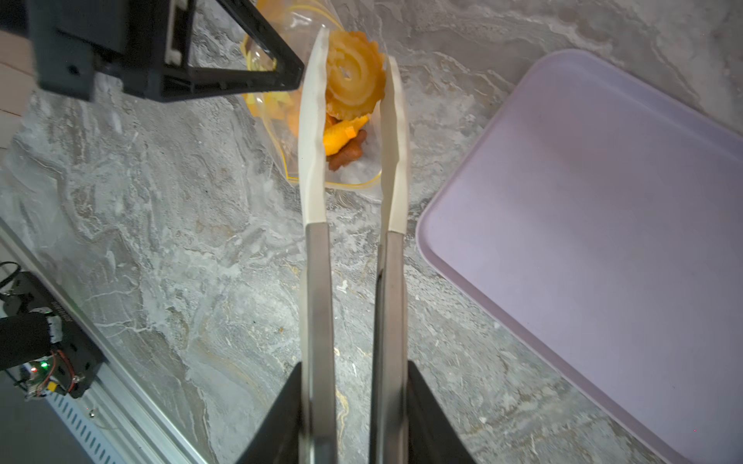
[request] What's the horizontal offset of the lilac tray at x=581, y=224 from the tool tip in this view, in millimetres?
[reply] 199 millimeters to the right
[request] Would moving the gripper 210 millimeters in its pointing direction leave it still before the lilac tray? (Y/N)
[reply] N
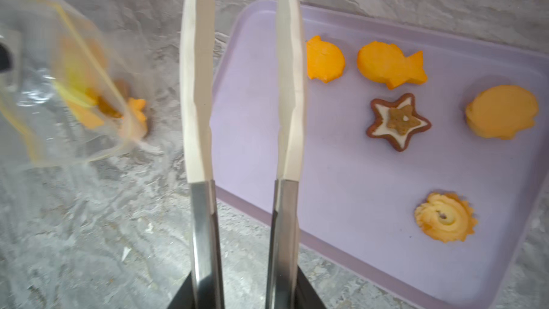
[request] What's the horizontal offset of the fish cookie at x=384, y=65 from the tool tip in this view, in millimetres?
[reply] 125 millimeters to the right
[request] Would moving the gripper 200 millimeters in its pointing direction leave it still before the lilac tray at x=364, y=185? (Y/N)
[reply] N
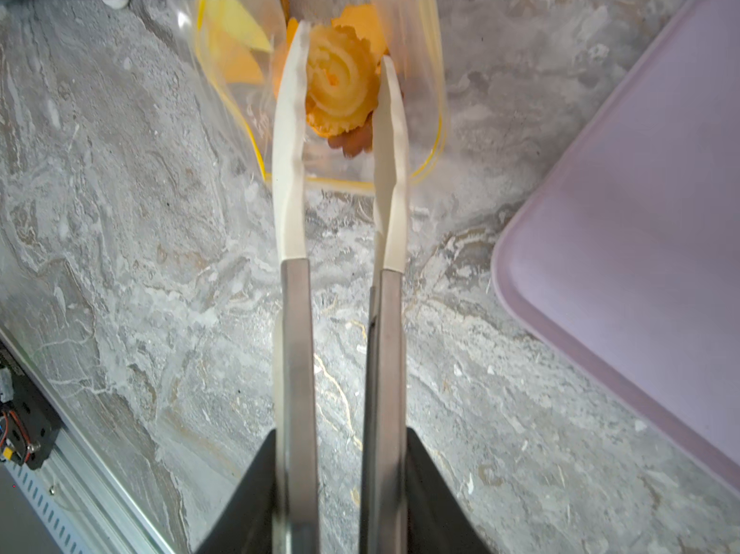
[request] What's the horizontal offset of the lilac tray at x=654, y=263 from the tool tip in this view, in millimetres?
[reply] 158 millimeters to the right
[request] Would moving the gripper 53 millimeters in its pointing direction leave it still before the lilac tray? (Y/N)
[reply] Y
